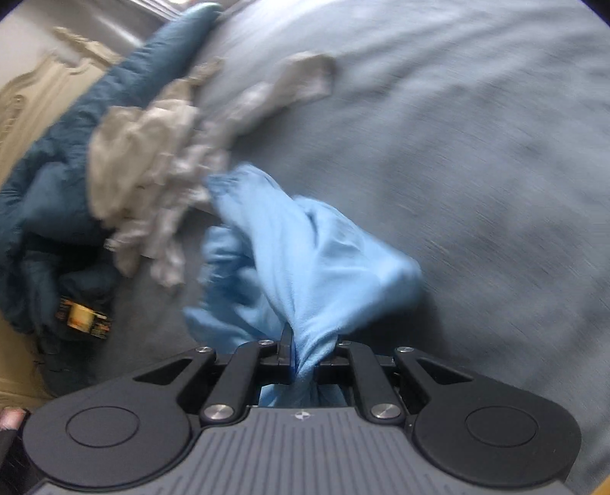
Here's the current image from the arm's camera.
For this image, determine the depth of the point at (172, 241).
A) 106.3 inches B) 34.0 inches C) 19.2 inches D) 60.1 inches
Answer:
C) 19.2 inches
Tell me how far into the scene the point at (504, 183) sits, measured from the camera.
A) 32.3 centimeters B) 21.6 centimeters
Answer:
B) 21.6 centimeters
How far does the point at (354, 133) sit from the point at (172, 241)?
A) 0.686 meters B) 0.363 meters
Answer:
B) 0.363 meters
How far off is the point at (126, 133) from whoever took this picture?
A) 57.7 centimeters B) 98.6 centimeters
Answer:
A) 57.7 centimeters
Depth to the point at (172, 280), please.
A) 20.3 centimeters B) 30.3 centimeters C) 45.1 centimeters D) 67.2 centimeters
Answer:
C) 45.1 centimeters
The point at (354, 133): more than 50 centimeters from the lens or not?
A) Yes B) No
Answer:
B) No
